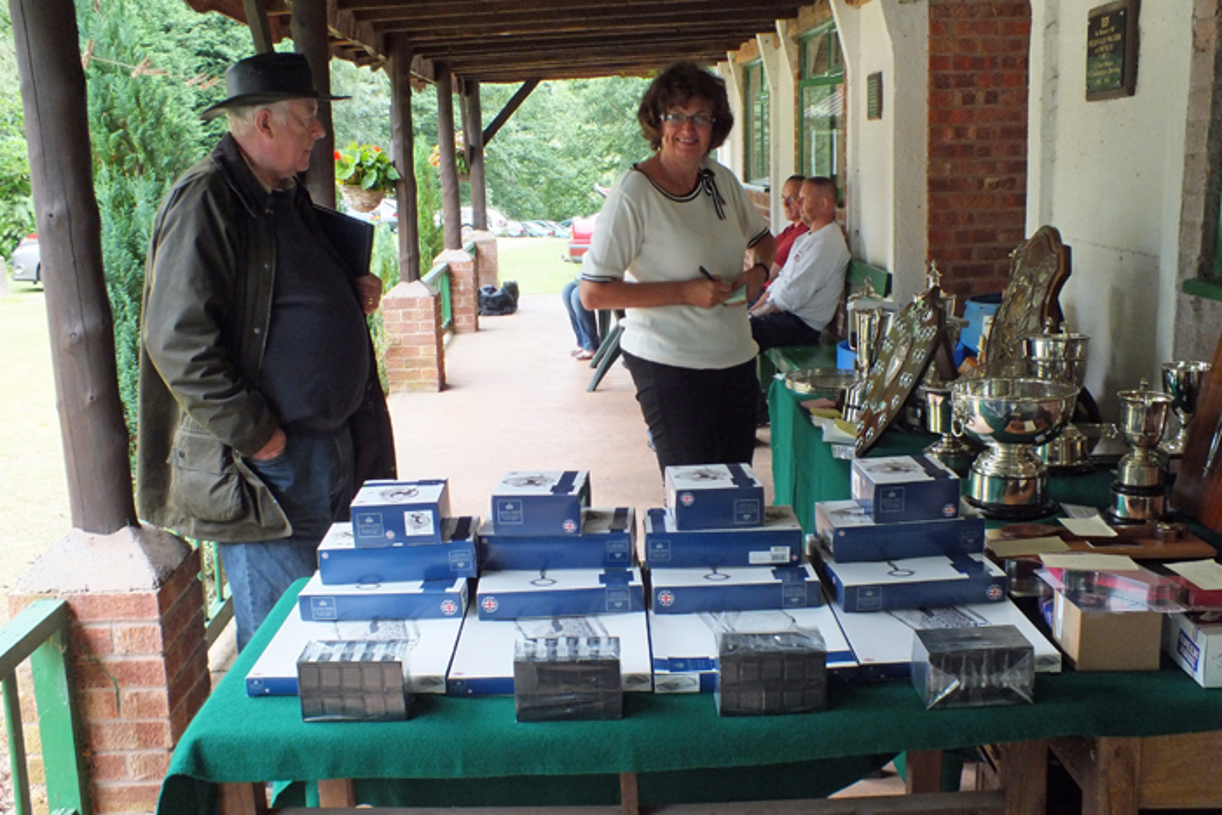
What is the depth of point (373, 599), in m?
1.79
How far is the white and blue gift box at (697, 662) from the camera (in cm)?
166.0
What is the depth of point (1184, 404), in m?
2.36
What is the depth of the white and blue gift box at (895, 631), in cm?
170.7
